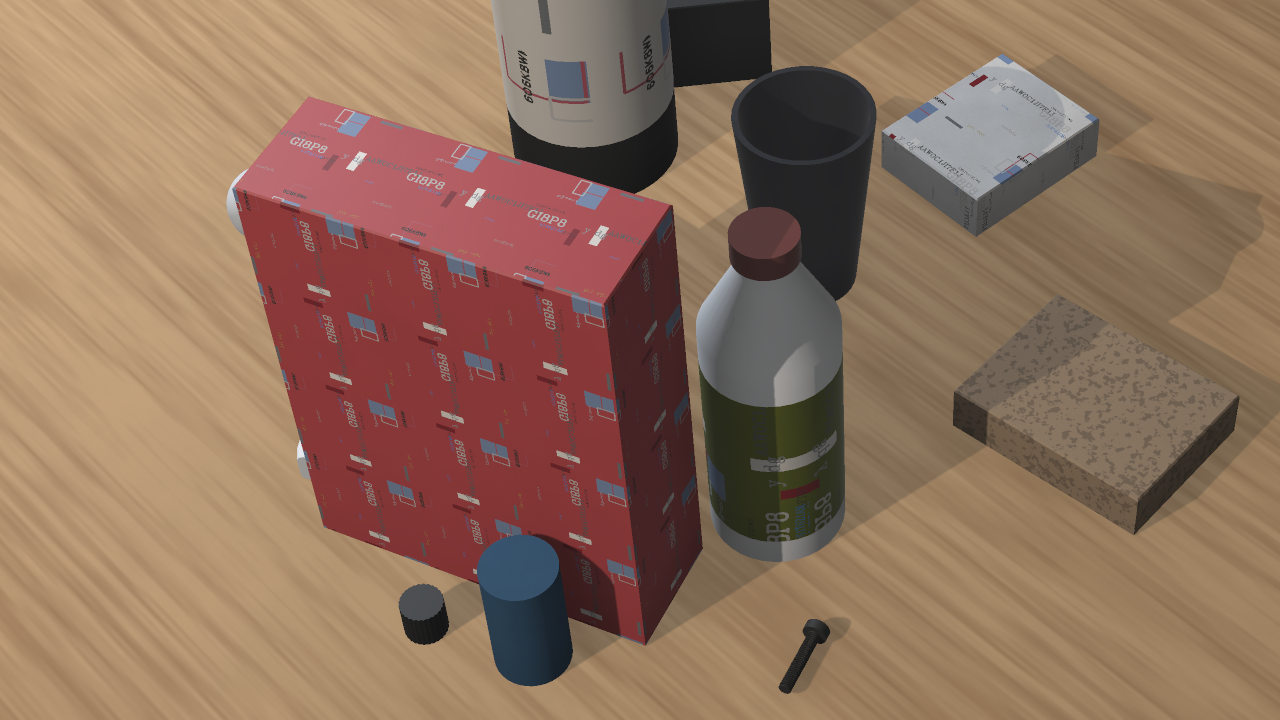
farther from lens, the box seen at 989,144 or the cylinder seen at 525,609: The box
depth at the spot at 814,267: 48 inches
closer: the spot at 1017,58 or the bolt seen at 812,638: The bolt seen at 812,638
Euclidean the bolt seen at 812,638–the bottle seen at 772,395: 5 inches
the bottle seen at 772,395 observed depth: 41 inches
distance the cylinder seen at 525,609 to the spot at 1038,184: 15 inches
camera-to-spot at 735,607 distance: 44 inches
